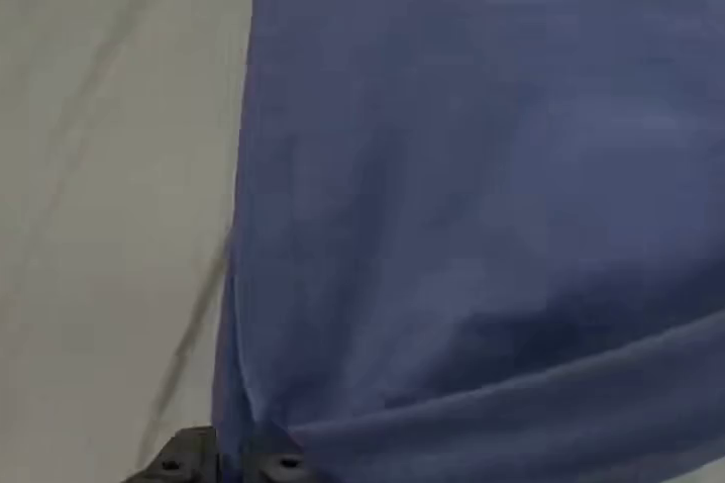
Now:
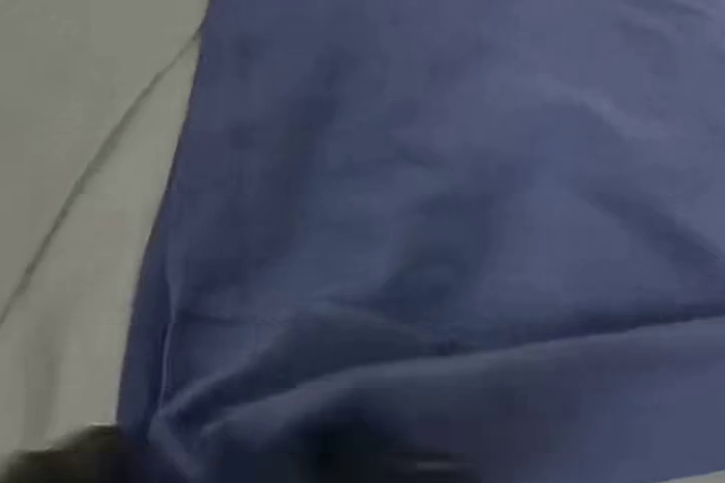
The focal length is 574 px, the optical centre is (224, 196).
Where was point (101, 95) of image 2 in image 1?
[162, 295]
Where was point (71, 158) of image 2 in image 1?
[146, 373]
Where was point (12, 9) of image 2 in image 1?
[57, 204]
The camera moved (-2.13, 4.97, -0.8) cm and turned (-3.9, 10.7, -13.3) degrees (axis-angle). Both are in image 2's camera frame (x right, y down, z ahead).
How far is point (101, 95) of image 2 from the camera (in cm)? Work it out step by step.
In image 1: (162, 295)
Lens distortion: small
With the camera's turn undone = (162, 295) rotated by (3.9, -10.7, 13.3) degrees = (34, 229)
Parallax in y = 229 − 95 = 134 px
Pixels from centre = 229 − 196 = 33 px
Depth = (focal length × move down − pixels from centre × move ahead) ÷ parallax = (574 × 4.97 − 33 × (-0.8)) ÷ 134 = (2852.78 − (-26.4)) ÷ 134 = 2879.18 ÷ 134 = 21.5 cm
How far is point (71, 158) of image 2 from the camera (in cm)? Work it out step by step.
In image 1: (146, 373)
Lens distortion: small
With the camera's turn undone = (146, 373) rotated by (3.9, -10.7, 13.3) degrees = (0, 303)
Parallax in y = 303 − 158 = 145 px
Pixels from centre = 303 − 196 = 107 px
Depth = (focal length × move down − pixels from centre × move ahead) ÷ parallax = (574 × 4.97 − 107 × (-0.8)) ÷ 145 = (2852.78 − (-85.6)) ÷ 145 = 2938.38 ÷ 145 = 20.3 cm
